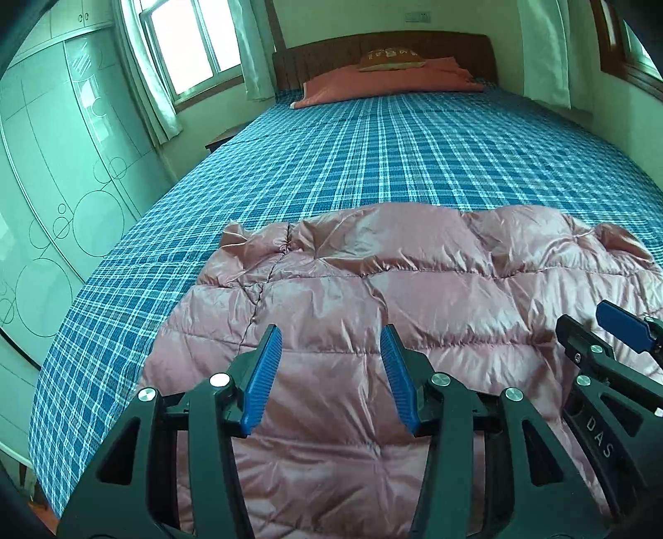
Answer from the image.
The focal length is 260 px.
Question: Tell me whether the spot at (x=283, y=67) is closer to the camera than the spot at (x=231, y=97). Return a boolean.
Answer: True

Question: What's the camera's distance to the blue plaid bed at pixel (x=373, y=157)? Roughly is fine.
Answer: From the viewpoint of this photo, the blue plaid bed at pixel (x=373, y=157) is 446 millimetres away.

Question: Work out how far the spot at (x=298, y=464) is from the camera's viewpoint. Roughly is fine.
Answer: Looking through the camera, the spot at (x=298, y=464) is about 123 millimetres away.

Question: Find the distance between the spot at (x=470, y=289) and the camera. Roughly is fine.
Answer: The picture puts the spot at (x=470, y=289) at a depth of 157 millimetres.

